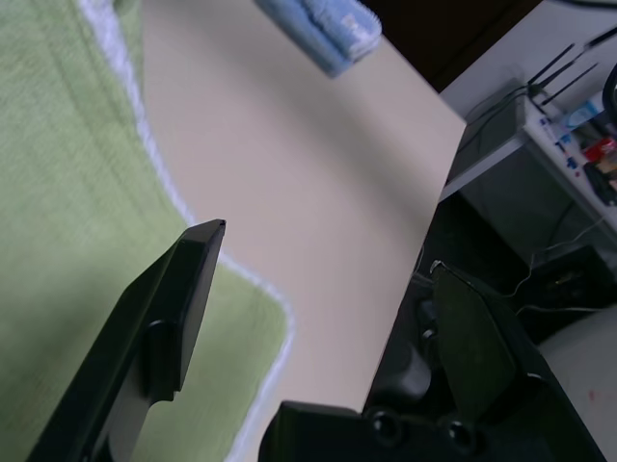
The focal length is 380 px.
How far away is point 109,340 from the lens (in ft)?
0.229

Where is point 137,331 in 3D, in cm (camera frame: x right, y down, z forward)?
(-3.3, 1.9, 7.2)

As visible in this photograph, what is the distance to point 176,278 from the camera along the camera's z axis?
87mm

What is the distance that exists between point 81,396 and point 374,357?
239 mm

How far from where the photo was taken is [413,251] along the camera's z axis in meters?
0.365

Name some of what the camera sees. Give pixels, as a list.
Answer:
- blue cloth (333, 30)

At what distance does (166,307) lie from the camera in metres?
0.078

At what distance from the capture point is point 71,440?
0.053 m

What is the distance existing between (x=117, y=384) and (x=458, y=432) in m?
0.057

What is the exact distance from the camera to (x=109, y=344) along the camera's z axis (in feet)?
0.227

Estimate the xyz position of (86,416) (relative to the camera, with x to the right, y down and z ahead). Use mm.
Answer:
(-33, 28, 57)

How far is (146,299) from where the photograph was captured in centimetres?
8.1

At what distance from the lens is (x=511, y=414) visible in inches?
3.45
